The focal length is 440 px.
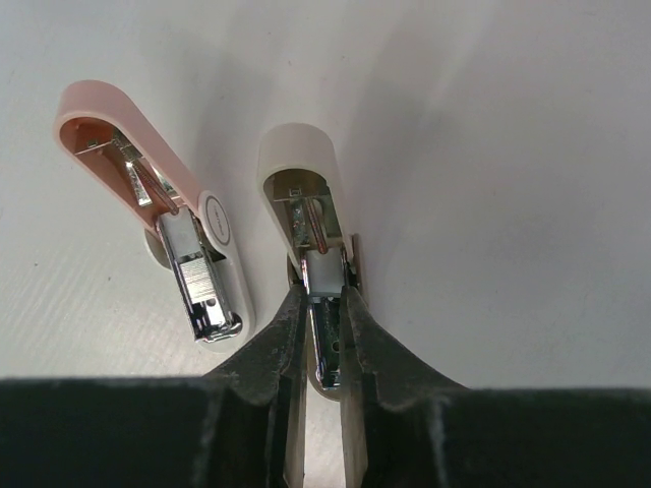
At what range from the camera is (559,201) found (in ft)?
0.561

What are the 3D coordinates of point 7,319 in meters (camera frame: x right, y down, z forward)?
(-0.148, 0.035, 0.204)

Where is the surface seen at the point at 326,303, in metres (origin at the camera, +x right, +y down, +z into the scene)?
(0.000, 0.019, 0.137)

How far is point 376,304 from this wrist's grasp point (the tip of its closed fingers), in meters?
0.038

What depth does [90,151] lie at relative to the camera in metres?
0.136

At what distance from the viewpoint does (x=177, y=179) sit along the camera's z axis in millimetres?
156

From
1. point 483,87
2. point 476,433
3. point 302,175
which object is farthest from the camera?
point 483,87

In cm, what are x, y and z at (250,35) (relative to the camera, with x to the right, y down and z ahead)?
(-3.2, -9.1, 18.9)

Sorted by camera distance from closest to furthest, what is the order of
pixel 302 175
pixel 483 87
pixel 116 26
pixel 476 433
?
pixel 476 433, pixel 302 175, pixel 483 87, pixel 116 26

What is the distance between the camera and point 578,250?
0.557ft

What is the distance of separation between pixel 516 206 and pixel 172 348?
0.515ft

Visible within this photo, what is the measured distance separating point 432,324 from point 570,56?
0.394ft

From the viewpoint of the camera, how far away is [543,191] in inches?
6.76

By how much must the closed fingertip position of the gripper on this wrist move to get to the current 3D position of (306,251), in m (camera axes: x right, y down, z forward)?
(-0.006, -0.015, 0.006)

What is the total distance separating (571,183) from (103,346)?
21.1 centimetres

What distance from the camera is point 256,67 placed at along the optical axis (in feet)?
0.619

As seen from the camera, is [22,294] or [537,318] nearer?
[537,318]

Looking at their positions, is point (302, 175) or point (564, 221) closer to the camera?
point (302, 175)

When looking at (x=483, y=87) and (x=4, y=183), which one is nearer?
(x=483, y=87)

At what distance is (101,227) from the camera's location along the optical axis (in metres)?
0.198

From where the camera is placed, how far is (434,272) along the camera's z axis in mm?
177

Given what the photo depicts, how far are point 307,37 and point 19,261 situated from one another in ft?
0.547

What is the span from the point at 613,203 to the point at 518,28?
79mm

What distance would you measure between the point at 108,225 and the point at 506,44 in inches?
7.35

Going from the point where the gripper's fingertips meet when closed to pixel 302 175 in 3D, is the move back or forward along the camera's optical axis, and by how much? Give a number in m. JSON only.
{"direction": "back", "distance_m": 0.027}

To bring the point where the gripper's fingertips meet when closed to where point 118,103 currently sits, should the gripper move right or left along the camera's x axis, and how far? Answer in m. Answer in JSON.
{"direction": "left", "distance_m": 0.062}

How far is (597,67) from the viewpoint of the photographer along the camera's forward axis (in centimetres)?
16.9
